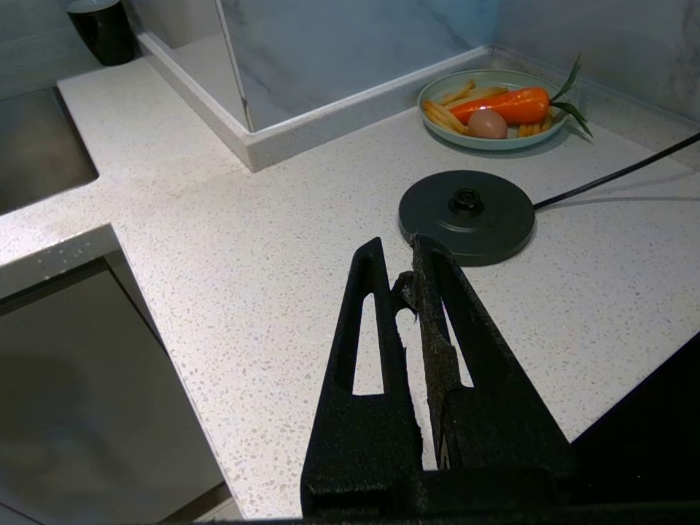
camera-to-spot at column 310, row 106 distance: 59.7cm.
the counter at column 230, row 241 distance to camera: 50.1cm.
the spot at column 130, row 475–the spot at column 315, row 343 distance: 65.9cm.
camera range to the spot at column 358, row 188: 54.7cm.
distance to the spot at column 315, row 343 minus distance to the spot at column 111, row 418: -34.2cm.
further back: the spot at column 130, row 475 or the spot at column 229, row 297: The spot at column 130, row 475.
